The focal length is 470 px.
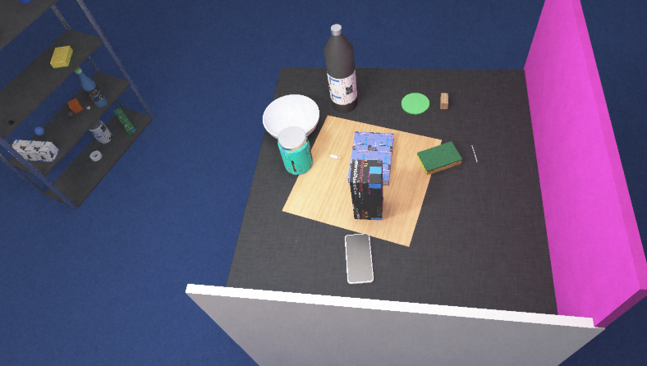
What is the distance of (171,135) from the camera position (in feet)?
8.700

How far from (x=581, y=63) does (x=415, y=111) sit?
55.6cm

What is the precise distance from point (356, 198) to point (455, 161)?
345 mm

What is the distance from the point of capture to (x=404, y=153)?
1.452 m

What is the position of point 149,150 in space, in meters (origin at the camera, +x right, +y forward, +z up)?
(-0.949, 2.610, 0.177)

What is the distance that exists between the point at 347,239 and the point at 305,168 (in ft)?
0.866

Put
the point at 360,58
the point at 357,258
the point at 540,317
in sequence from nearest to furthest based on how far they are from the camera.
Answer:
the point at 540,317 → the point at 357,258 → the point at 360,58

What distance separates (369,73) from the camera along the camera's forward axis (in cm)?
165.6

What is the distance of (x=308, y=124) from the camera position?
1.552 m

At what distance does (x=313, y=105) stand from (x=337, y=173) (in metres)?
0.253

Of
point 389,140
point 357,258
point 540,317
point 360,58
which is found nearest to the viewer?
point 540,317

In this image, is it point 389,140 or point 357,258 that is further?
point 389,140

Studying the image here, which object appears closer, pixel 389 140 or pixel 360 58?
pixel 389 140

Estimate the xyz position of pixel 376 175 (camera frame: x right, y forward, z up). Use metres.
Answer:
(0.133, 1.188, 0.020)

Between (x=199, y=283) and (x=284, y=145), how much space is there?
1.068 metres

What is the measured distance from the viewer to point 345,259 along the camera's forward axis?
1.283 metres

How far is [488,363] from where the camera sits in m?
1.258

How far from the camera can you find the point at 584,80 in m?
1.036

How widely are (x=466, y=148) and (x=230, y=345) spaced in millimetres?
1254

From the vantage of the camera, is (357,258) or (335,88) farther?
(335,88)

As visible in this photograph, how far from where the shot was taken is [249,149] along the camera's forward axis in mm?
2533

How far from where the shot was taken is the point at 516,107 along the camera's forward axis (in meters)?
1.500

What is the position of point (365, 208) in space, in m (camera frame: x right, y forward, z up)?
(0.115, 1.289, -0.070)
